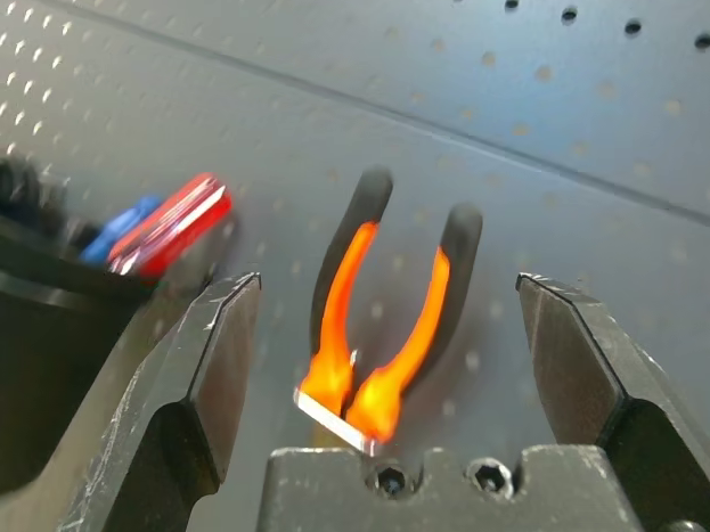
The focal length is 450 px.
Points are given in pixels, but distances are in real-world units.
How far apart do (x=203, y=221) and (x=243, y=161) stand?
44 mm

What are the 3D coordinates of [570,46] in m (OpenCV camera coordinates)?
(0.089, -0.091, 0.185)

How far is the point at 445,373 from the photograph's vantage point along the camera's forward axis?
19.9cm

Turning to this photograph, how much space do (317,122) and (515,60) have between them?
9.8 centimetres

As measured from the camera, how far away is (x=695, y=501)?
2.62 inches

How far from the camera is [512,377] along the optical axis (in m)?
0.187

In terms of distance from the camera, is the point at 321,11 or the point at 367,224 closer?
the point at 367,224

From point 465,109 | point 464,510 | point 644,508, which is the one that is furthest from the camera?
point 465,109

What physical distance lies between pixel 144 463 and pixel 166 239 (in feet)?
0.554

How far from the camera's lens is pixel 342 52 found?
0.748ft

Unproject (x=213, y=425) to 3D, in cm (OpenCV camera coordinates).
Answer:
(-2.7, 3.1, 8.6)

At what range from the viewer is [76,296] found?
178mm

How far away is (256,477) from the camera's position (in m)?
0.237

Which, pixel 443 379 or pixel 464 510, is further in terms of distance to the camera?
pixel 443 379

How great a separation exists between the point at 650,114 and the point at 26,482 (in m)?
0.306

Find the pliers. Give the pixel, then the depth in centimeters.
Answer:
[424, 330], 16.6 centimeters

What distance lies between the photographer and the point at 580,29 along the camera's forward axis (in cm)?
18.4

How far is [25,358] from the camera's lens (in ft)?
0.579
